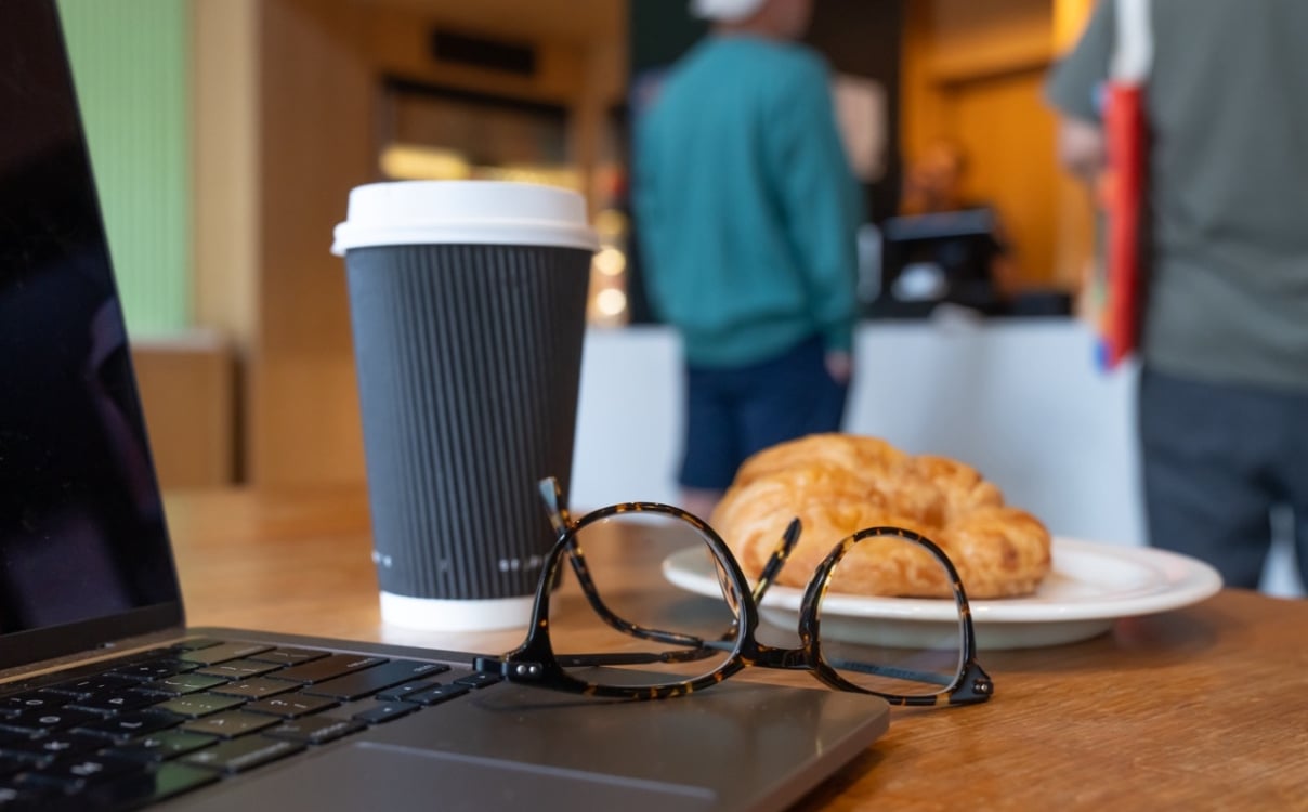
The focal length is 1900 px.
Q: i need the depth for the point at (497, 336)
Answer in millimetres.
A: 633 millimetres.
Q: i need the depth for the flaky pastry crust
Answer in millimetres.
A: 659 millimetres.
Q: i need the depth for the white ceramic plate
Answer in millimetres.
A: 611 millimetres.
